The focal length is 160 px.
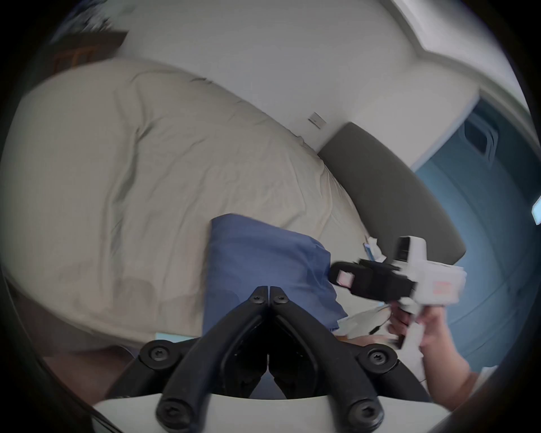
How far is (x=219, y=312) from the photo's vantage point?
5.84 inches

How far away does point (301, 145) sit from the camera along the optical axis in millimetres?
1200

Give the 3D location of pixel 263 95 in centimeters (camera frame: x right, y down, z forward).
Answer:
(-6.5, -101.5, 109.1)

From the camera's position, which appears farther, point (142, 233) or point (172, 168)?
point (172, 168)

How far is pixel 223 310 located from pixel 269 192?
0.309 m

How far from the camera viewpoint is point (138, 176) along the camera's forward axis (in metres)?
0.189

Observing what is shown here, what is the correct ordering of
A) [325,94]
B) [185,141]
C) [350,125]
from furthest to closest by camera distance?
1. [350,125]
2. [325,94]
3. [185,141]

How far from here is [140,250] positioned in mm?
144

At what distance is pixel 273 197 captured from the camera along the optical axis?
40.6 centimetres

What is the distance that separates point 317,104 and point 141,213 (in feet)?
5.135

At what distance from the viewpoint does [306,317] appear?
69 mm

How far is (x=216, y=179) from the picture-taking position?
308 millimetres

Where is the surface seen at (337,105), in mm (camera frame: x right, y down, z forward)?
(630, -1061, 1195)

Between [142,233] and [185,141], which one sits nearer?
[142,233]

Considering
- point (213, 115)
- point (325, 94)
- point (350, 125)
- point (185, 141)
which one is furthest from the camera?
point (350, 125)

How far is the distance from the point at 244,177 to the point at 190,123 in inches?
9.62

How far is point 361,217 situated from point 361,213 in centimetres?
3.0

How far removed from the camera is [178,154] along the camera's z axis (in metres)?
0.276

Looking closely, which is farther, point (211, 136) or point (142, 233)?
point (211, 136)

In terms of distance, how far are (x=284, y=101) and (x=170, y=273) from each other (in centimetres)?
148.0

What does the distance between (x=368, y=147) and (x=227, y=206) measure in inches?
50.68

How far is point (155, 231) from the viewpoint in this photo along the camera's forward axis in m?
0.170

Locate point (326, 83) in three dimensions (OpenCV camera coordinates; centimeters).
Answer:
(48.4, -116.8, 103.1)
